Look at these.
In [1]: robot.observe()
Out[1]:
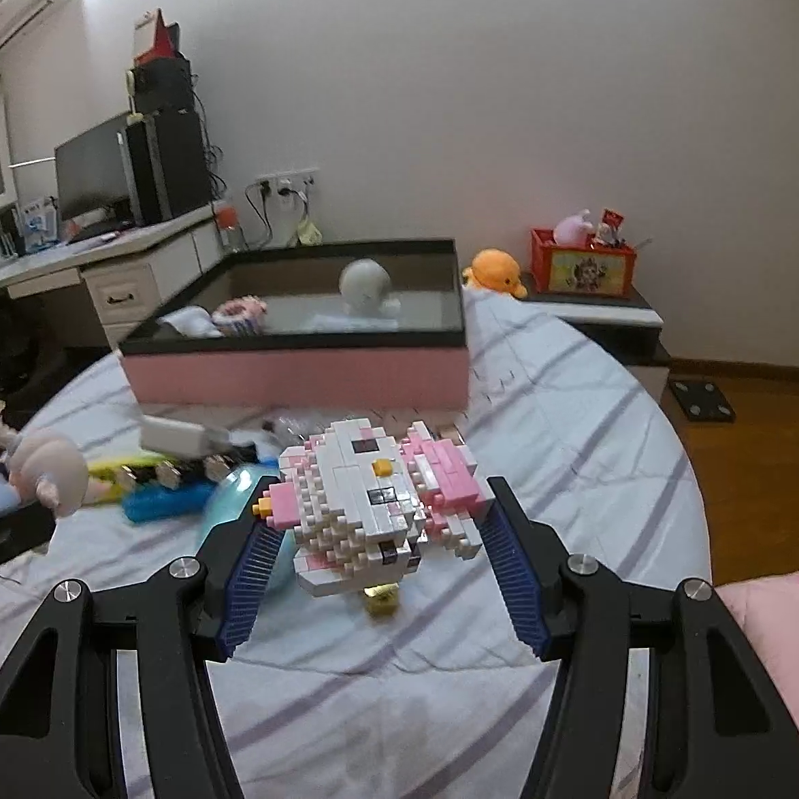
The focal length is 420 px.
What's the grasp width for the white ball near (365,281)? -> About 4cm.
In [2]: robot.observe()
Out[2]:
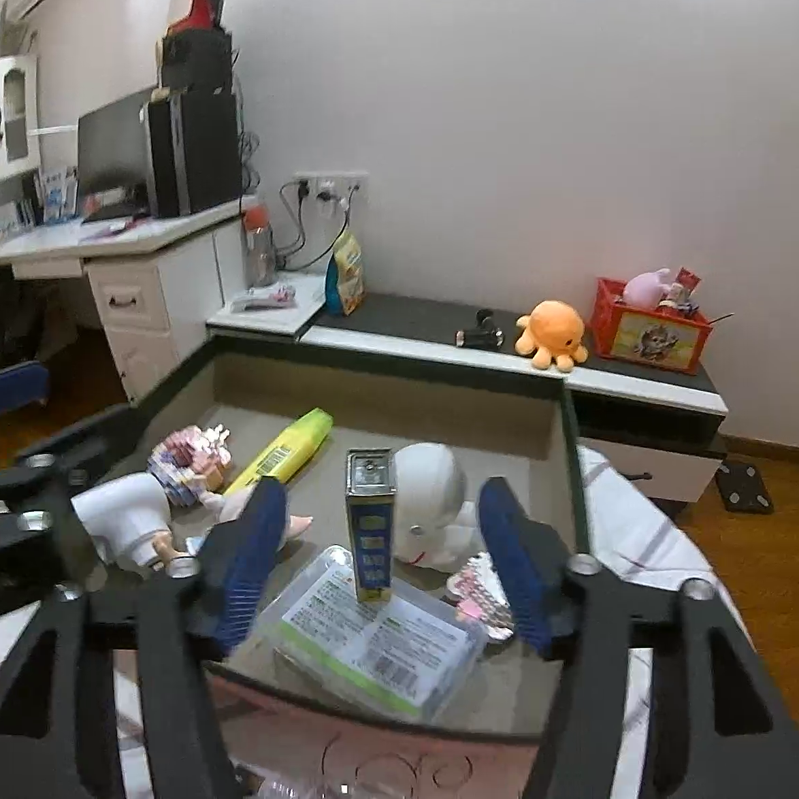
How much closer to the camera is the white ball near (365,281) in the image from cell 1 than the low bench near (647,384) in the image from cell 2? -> 57cm.
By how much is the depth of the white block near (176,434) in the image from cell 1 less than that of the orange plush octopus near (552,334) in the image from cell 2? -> 72cm.
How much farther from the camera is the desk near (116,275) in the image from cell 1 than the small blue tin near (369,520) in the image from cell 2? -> 92cm.
